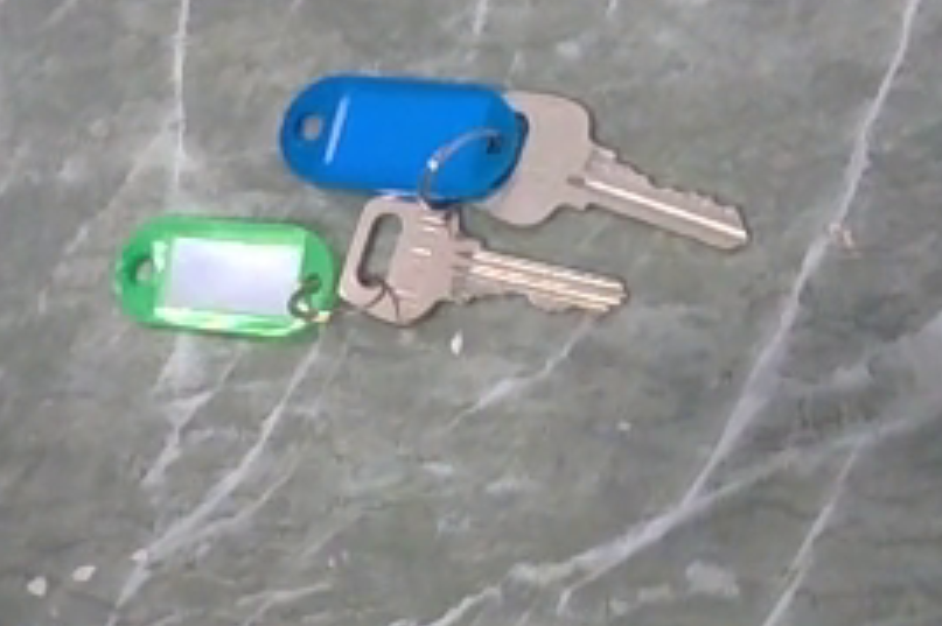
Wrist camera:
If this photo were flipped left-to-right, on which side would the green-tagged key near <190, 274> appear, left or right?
right
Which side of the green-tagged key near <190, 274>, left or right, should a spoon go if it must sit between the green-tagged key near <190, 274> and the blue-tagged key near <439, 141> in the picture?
right
